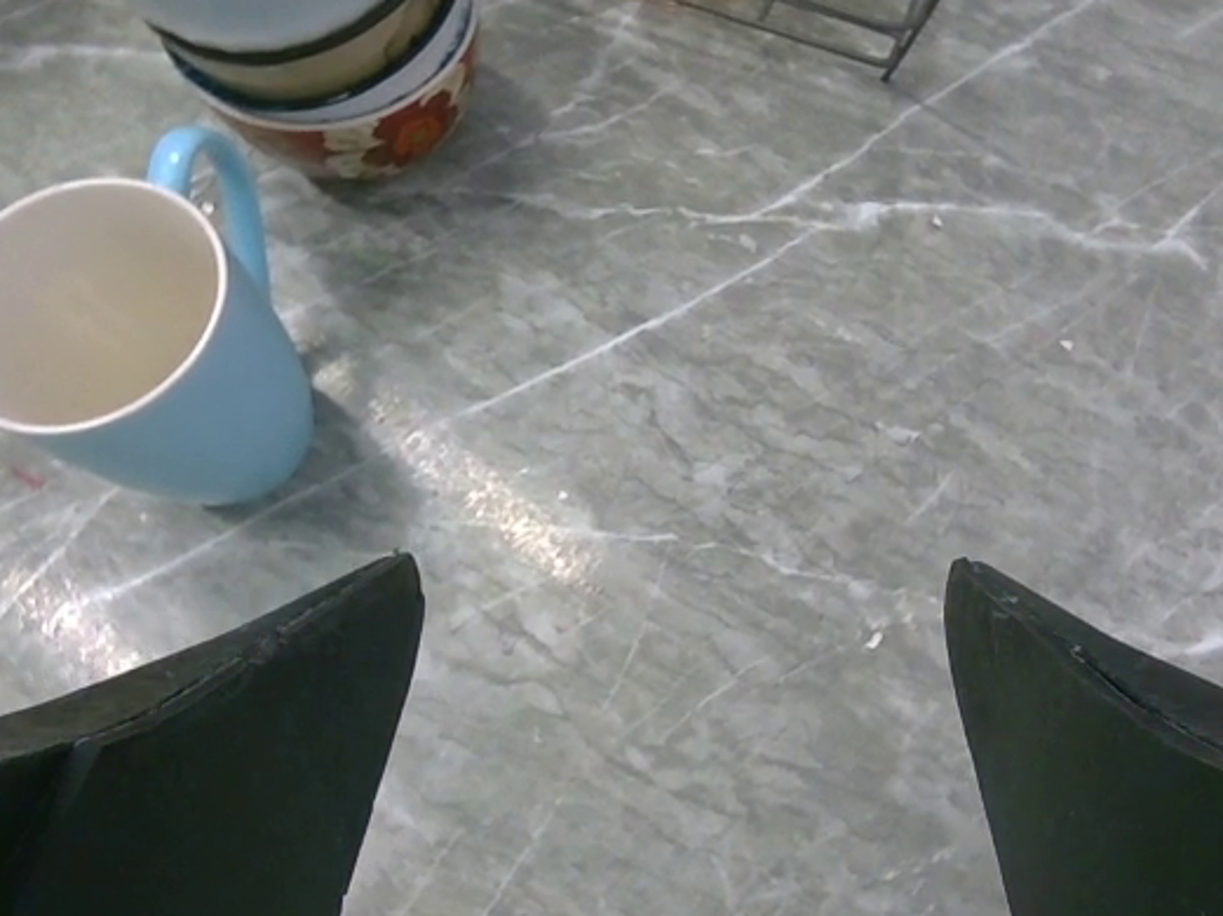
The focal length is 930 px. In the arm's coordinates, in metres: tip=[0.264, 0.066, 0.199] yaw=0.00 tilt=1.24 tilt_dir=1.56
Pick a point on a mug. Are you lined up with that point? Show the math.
Mug: pixel (118, 346)
Where the gripper would land if it went straight down: (679, 711)
Offset right in the picture ≈ -0.197 m
Offset up in the picture ≈ 0.115 m
Picture right, in the arm's axes = (cos(yaw), sin(yaw)) = (cos(0.00), sin(0.00)) = (1.000, 0.000)
Picture up, in the arm's axes = (-sin(yaw), cos(yaw)) = (0.000, 1.000)
Move = offset right × picture right + offset up × picture up = -0.197 × (1.000, 0.000) + 0.115 × (0.000, 1.000) = (-0.197, 0.115) m
Target = tip + move = (0.264, 0.066) + (-0.197, 0.115) = (0.067, 0.181) m
Distance to move = √((-0.197)² + 0.115²) = 0.228 m
Lined up (within 0.02 m)? 0.228 ≥ 0.02, so no
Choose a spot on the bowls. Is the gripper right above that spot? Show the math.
Bowls: pixel (296, 3)
Where the gripper would land if it went straight down: (679, 711)
Offset right in the picture ≈ -0.122 m
Offset up in the picture ≈ 0.197 m
Picture right, in the arm's axes = (cos(yaw), sin(yaw)) = (cos(0.00), sin(0.00)) = (1.000, 0.000)
Picture up, in the arm's axes = (-sin(yaw), cos(yaw)) = (0.000, 1.000)
Move = offset right × picture right + offset up × picture up = -0.122 × (1.000, 0.000) + 0.197 × (0.000, 1.000) = (-0.122, 0.197) m
Target = tip + move = (0.264, 0.066) + (-0.122, 0.197) = (0.142, 0.263) m
Distance to move = √((-0.122)² + 0.197²) = 0.232 m
Lined up (within 0.02 m)? 0.232 ≥ 0.02, so no
